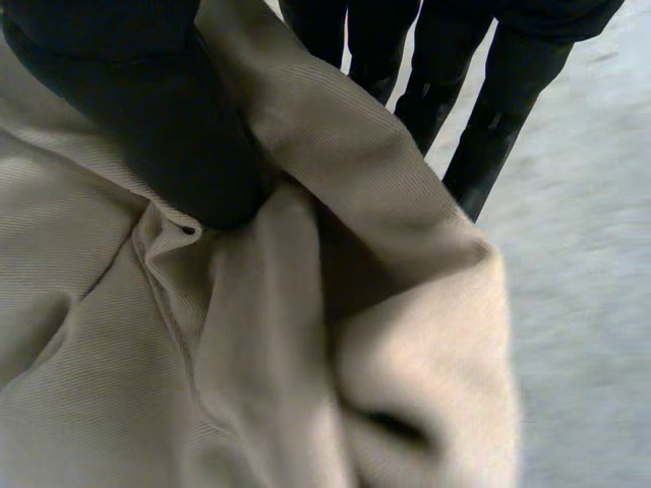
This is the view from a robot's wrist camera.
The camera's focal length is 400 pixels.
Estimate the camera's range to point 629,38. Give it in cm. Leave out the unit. 52.2
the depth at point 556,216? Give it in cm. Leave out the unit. 52.4
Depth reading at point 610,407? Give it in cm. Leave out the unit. 48.6
